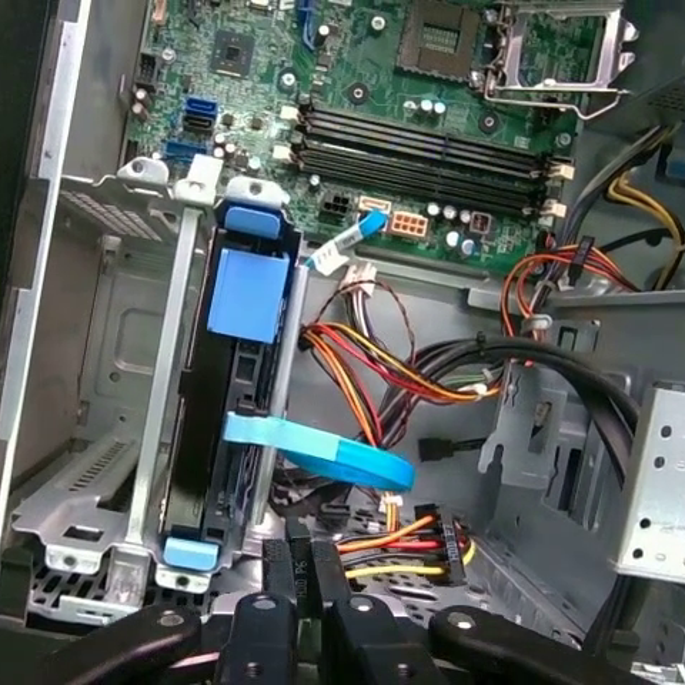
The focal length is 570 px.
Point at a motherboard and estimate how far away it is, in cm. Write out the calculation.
Pixel: (351, 103)
Opposite edges: (134, 89), (571, 148)
Span in the image = √((571 − 134)² + (148 − 89)²) = 441 px
Actual span ≈ 24.3 cm
Depth = focal length × actual span ÷ span in the image = 570 × 24.3 ÷ 441 = 31.4 cm
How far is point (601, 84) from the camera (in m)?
0.29
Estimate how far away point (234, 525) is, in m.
0.19
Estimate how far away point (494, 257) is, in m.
0.32
